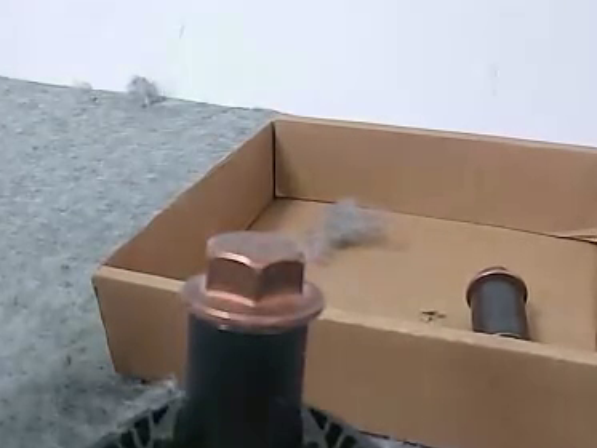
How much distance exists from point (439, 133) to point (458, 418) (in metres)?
0.158

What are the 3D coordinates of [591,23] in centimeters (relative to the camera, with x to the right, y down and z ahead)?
(14.8, -10.1, 37.6)

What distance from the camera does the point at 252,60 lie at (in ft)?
1.578

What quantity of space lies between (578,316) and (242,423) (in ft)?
0.644

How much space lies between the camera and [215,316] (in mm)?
99

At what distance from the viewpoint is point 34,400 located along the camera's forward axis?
229mm

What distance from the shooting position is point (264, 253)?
0.101m

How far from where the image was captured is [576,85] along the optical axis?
0.392 meters

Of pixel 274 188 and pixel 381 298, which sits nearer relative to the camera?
pixel 381 298

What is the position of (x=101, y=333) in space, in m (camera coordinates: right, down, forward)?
(-0.072, 0.040, 0.262)

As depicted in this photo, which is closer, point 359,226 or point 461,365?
point 461,365

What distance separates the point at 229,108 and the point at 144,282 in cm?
30.3

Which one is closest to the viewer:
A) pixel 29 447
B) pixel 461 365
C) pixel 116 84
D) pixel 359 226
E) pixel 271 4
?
pixel 461 365

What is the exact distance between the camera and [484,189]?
320mm

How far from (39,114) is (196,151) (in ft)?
0.473

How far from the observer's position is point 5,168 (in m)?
0.412

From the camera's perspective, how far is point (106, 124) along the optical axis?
0.481 meters

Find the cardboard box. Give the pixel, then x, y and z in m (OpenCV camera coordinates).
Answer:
[397,373], at (0.027, 0.041, 0.193)
